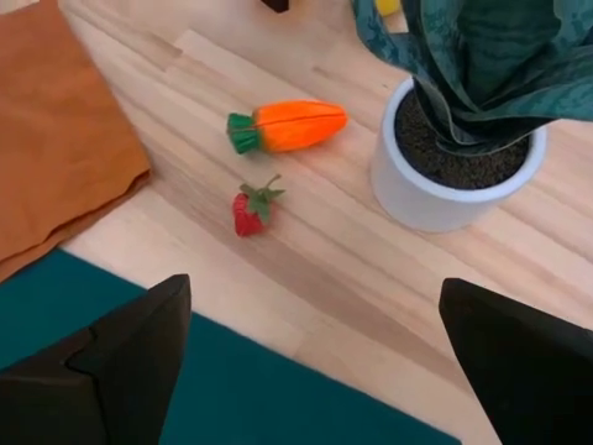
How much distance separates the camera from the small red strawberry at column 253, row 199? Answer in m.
I'd estimate 0.294 m.
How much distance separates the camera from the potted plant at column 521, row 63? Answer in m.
I'd estimate 0.170 m.
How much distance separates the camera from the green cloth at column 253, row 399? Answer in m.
I'd estimate 0.280 m.
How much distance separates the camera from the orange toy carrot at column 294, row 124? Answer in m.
I'd estimate 0.303 m.
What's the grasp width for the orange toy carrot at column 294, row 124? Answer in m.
I'd estimate 0.035 m.
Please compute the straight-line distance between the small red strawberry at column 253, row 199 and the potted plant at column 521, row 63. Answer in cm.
Best guess: 18.0 cm.
